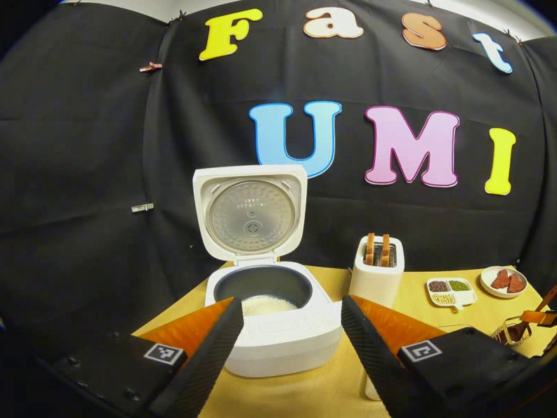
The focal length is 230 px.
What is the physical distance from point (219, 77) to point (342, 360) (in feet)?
3.522

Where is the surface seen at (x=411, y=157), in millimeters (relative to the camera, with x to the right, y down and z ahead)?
(453, -194, 648)

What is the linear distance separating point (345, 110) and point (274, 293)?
2.238 ft

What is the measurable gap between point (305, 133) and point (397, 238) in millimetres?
548

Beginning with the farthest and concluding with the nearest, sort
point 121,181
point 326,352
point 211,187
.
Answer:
point 121,181 > point 211,187 > point 326,352

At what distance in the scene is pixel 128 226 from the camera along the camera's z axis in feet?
2.639

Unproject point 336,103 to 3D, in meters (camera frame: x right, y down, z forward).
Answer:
(0.198, -0.410, 0.675)

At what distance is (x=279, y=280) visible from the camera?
519 mm

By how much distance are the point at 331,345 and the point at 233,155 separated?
2.469 ft

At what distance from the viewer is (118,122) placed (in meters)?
0.683

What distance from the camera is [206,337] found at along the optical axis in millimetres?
90

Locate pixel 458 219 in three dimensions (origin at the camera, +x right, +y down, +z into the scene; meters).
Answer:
(0.671, 0.055, 0.643)

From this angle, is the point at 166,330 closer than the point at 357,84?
Yes

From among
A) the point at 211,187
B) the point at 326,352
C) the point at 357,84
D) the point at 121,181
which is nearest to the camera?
the point at 326,352

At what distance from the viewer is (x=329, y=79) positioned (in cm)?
65.5

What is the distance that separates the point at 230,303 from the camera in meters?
0.135

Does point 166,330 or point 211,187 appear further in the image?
point 211,187

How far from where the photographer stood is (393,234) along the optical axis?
29.06 inches

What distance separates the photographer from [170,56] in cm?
72.4

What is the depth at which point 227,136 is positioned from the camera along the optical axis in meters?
0.798

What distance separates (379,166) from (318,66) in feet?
1.536

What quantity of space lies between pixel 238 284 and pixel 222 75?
83.9 cm

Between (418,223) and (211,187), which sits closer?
(211,187)
